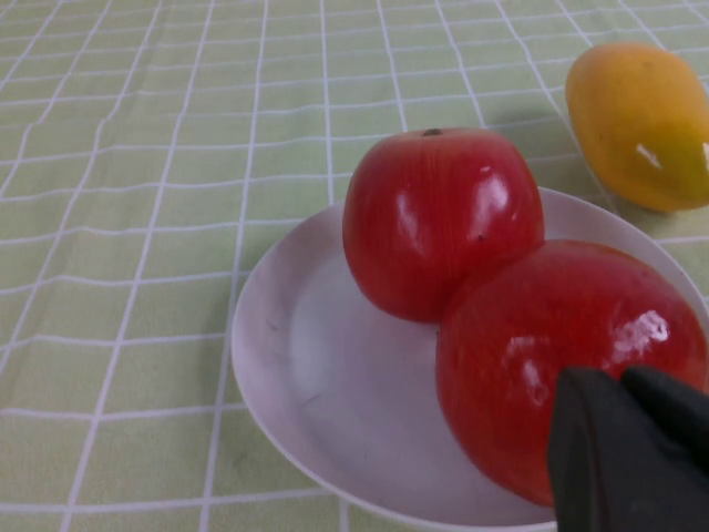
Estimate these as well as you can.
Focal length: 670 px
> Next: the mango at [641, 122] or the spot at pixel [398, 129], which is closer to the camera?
the mango at [641, 122]
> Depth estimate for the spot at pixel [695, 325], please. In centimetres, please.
18.7 centimetres
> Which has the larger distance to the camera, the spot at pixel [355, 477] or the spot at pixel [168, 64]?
the spot at pixel [168, 64]
